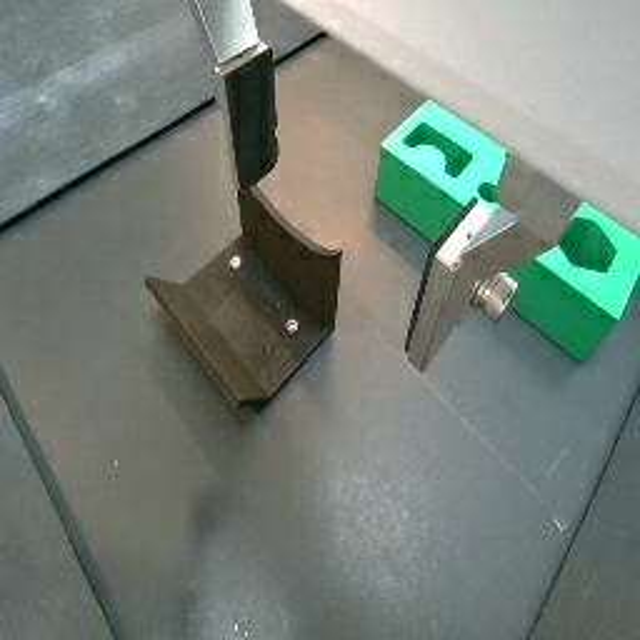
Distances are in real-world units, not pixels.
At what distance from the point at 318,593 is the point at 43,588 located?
16.4 cm

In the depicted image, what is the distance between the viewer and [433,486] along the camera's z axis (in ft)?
0.936

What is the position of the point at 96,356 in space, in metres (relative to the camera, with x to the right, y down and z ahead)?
(-0.183, 0.023, 0.327)

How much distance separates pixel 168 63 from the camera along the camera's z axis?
0.463 m

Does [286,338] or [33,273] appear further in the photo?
[33,273]

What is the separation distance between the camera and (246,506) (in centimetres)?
27.6

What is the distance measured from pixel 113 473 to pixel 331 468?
0.159 metres

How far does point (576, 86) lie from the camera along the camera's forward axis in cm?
6.2

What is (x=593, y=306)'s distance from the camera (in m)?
0.303

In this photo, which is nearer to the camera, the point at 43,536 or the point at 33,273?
the point at 43,536

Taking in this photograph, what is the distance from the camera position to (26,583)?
22.2cm

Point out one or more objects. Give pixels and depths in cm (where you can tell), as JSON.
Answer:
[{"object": "board", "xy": [446, 166]}, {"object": "fixture", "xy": [251, 301], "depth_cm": 34.6}]

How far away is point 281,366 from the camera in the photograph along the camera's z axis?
31.9 centimetres

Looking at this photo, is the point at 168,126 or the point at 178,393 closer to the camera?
the point at 178,393

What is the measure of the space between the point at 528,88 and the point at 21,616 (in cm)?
28.7

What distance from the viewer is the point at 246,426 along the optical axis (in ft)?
0.995

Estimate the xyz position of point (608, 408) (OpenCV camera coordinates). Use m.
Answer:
(0.241, 0.054, 0.315)

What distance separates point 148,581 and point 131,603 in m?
0.013
